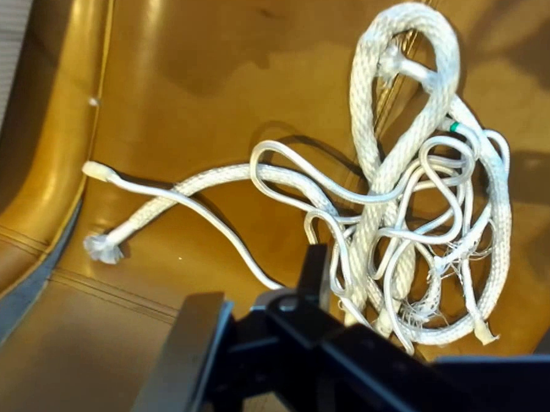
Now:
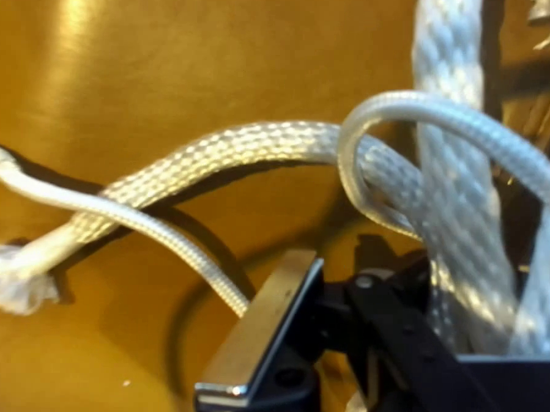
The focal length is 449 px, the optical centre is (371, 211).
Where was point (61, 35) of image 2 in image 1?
[137, 94]
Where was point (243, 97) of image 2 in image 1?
[229, 125]
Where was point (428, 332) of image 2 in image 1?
on the gripper
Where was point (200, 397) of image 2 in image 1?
on the gripper
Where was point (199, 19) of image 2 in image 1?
[205, 88]
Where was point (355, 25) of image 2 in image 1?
[281, 92]
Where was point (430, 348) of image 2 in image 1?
on the gripper
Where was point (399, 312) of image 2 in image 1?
on the gripper
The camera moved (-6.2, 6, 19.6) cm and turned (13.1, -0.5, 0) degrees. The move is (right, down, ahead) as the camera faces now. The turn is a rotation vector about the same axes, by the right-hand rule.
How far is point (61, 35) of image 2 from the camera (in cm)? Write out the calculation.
In image 1: (137, 94)
Lens distortion: small
With the camera's turn undone = (137, 94) rotated by (-13.1, 0.5, 0) degrees = (149, 199)
Disparity in y = 199 - 35 = 164 px
Pixels from centre = 199 - 211 = -12 px
Depth = (focal length * move down - pixels from centre * move ahead) / disparity = (449 * 6 - (-12) * 19.6) / 164 = (2694 - (-235.2)) / 164 = 2929.2 / 164 = 17.9 cm
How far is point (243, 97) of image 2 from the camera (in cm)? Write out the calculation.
In image 1: (229, 125)
Lens distortion: small
With the camera's turn undone = (229, 125) rotated by (-13.1, 0.5, 0) degrees = (236, 229)
Disparity in y = 229 - 97 = 132 px
Pixels from centre = 229 - 211 = 18 px
Depth = (focal length * move down - pixels from centre * move ahead) / disparity = (449 * 6 - 18 * 19.6) / 132 = (2694 - 352.8) / 132 = 2341.2 / 132 = 17.7 cm
